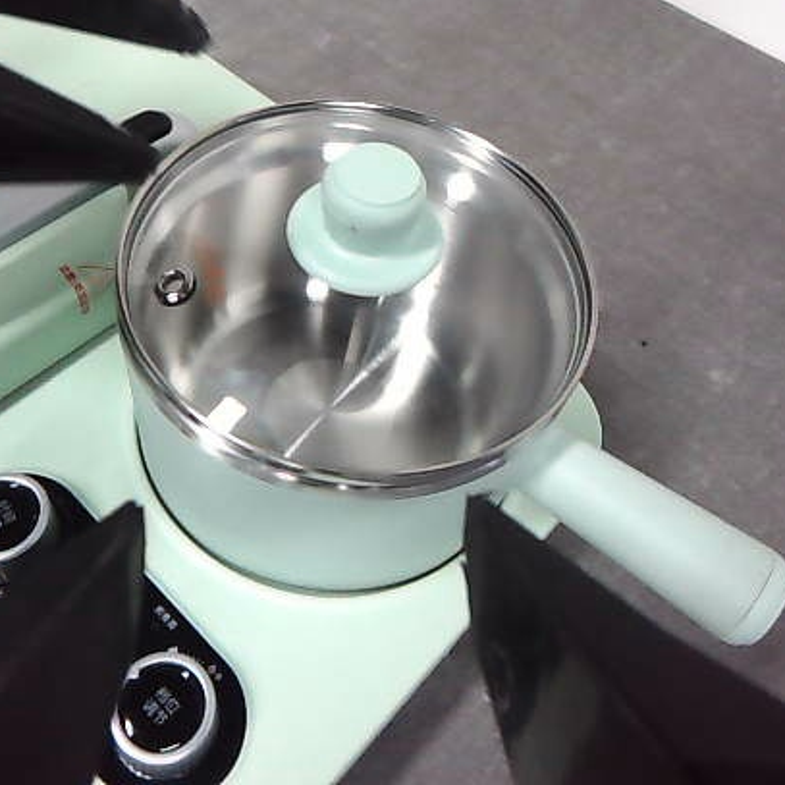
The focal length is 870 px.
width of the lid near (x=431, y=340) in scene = 154 mm
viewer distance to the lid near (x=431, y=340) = 341 mm
